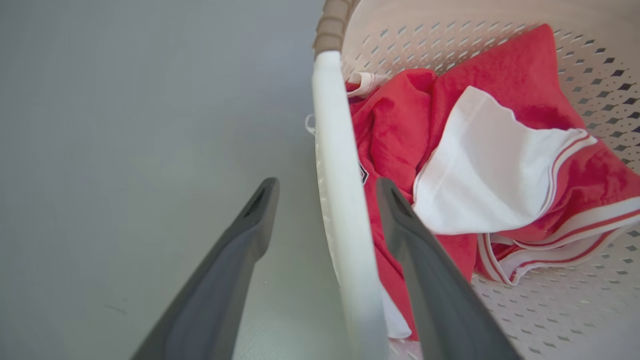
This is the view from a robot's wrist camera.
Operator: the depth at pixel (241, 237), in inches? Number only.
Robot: 2.8
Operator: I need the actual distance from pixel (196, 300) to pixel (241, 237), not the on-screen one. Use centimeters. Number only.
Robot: 2.0
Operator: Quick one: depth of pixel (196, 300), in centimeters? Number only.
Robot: 5.6
